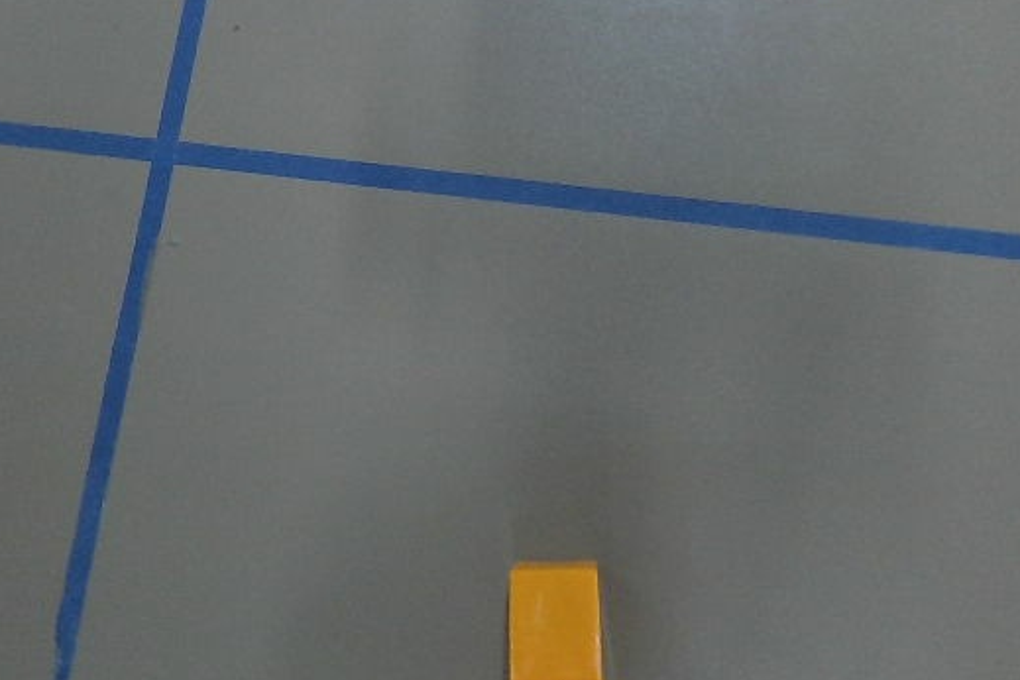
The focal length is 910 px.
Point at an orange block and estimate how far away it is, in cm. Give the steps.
Position in the image: (553, 600)
Endpoints: (509, 644), (600, 644)
Apparent size = 600 − 509 = 91 px
Actual size ≈ 3.1 cm
Distance = focal length × actual size / apparent size = 910 × 3.1 / 91 = 31.0 cm
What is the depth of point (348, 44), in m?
0.384
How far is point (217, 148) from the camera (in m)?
0.381
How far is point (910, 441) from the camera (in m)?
0.339
